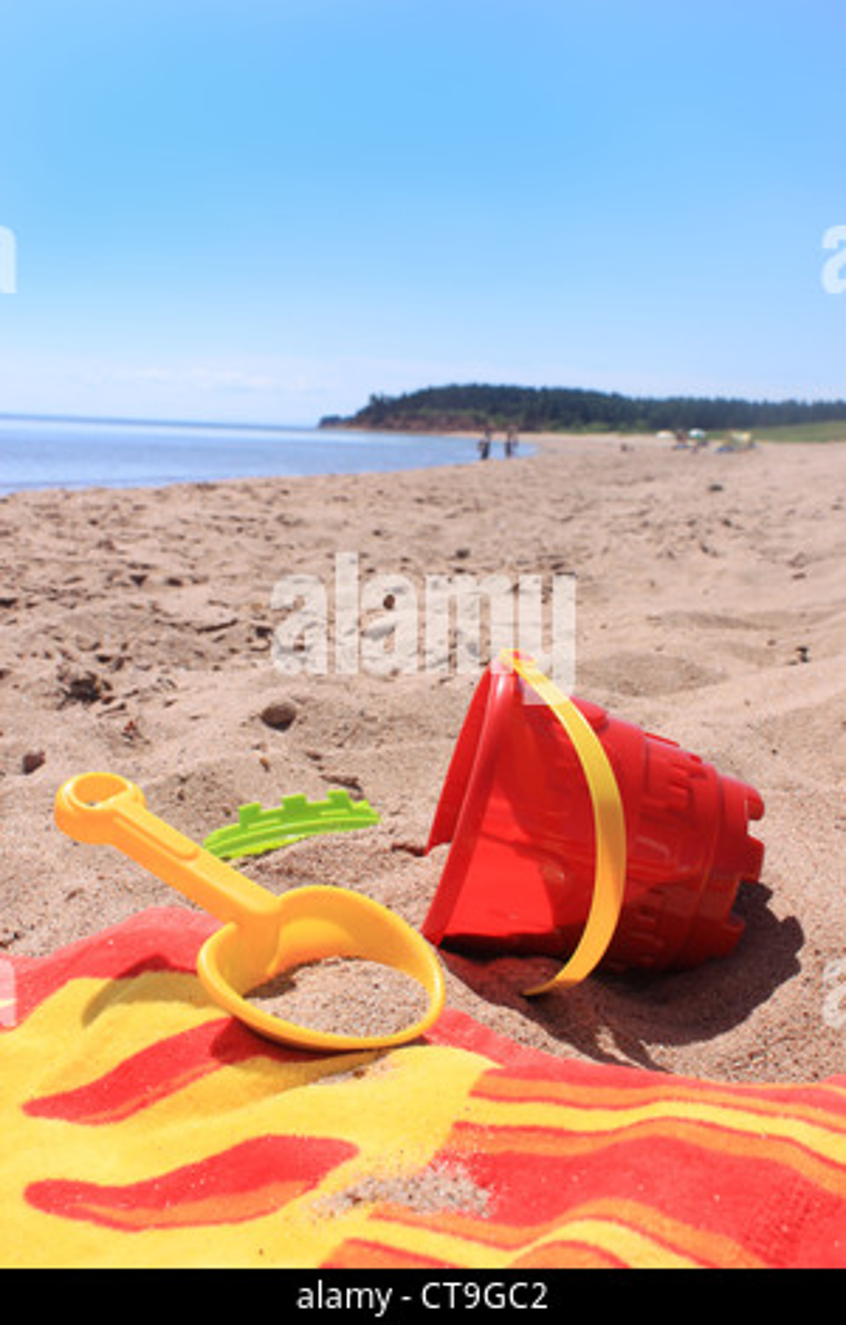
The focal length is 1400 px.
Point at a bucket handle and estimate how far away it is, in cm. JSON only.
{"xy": [602, 827], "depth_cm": 61.0}
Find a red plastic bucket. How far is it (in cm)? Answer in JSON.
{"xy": [559, 841], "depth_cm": 66.6}
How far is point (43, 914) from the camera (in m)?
0.71
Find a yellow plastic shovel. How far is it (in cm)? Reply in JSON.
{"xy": [255, 917], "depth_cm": 60.9}
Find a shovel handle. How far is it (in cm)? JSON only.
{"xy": [159, 847], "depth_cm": 61.4}
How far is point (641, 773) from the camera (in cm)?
67.7
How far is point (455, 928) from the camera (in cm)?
67.5
